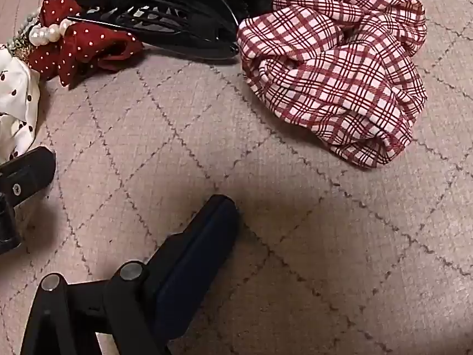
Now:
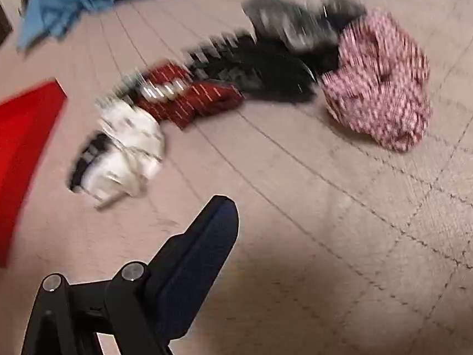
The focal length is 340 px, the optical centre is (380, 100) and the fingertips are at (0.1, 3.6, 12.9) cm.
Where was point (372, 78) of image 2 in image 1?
[326, 33]
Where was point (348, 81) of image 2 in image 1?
[283, 32]
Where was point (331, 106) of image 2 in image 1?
[249, 74]
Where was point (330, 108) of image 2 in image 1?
[247, 77]
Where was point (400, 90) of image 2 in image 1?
[373, 59]
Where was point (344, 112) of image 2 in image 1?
[268, 87]
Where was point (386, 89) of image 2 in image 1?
[349, 54]
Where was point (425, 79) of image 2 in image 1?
[418, 43]
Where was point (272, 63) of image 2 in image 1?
out of view
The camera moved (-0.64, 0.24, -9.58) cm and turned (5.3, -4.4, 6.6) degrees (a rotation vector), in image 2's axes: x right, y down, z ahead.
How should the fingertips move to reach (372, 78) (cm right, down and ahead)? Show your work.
Match in image 1: (326, 33)
Lens distortion: small
Corrected for the turn = (326, 33) rotated by (-5.3, 4.4, -6.6) degrees = (348, 71)
Disparity in x = 348 - 372 = -24 px
Pixels from centre = 348 - 380 = -32 px
Depth = (focal length * move right - pixels from centre * move ahead) / disparity = (340 * (-0.64) - (-32) * (-9.58)) / (-24) = (-217.6 - 306.56) / (-24) = -524.16 / (-24) = 21.8 cm
Right of the camera = (x - centre x) * depth / focal length = (372 - 380) * 21.8 / 340 = -0.5 cm
Down from the camera = (y - centre y) * depth / focal length = (78 - 100) * 21.8 / 340 = -1.4 cm
From the fingertips = (right, down, depth) - fingertips = (-0.5, -1.4, 21.8) - (0.1, 3.6, 12.9) = (-0.6, -5.0, 8.9) cm
Between the fingers? no
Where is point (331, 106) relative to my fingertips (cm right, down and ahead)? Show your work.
Match in image 1: (249, 74)
Lens distortion: too large to triangulate
Estimated depth: about 21.2 cm
Right of the camera = (x - centre x) * depth / focal length = (331 - 380) * 21.2 / 340 = -3.1 cm
Down from the camera = (y - centre y) * depth / focal length = (106 - 100) * 21.2 / 340 = 0.4 cm
From the fingertips = (right, down, depth) - fingertips = (-3.1, 0.4, 21.2) - (0.1, 3.6, 12.9) = (-3.2, -3.2, 8.3) cm
Between the fingers? no
